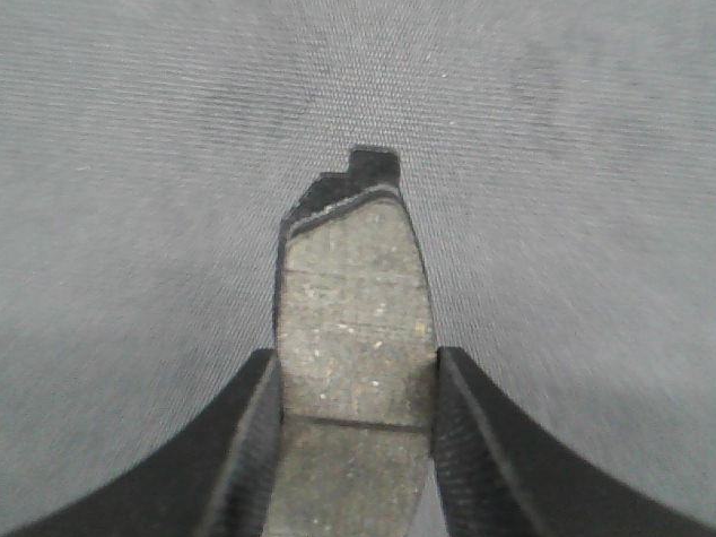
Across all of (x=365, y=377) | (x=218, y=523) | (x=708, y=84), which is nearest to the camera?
(x=218, y=523)

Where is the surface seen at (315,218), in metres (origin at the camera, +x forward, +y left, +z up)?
(0.126, 0.010, 0.011)

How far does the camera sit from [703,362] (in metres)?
0.224

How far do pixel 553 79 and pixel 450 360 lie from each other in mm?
158

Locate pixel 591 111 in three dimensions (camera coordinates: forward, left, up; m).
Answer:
(0.222, -0.093, 0.063)

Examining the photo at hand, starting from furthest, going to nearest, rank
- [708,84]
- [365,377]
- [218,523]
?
[708,84], [365,377], [218,523]

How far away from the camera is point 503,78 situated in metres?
0.222

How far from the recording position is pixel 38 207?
0.744ft

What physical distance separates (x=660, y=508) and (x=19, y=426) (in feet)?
0.788

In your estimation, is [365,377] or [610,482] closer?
[610,482]

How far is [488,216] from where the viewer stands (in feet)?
0.735

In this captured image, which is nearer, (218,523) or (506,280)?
(218,523)

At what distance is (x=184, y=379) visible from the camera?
231mm

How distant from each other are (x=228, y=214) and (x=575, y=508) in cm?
18.6

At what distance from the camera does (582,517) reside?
0.064m

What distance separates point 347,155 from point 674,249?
135 millimetres

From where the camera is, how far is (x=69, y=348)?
0.754 feet

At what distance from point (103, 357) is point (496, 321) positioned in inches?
6.32

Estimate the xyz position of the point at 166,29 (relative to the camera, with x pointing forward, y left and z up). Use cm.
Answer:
(22.5, 7.8, 9.7)

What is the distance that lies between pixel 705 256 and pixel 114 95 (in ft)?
0.805

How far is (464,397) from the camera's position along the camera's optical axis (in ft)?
0.312

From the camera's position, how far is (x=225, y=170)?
0.742ft

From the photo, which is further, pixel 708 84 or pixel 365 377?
pixel 708 84
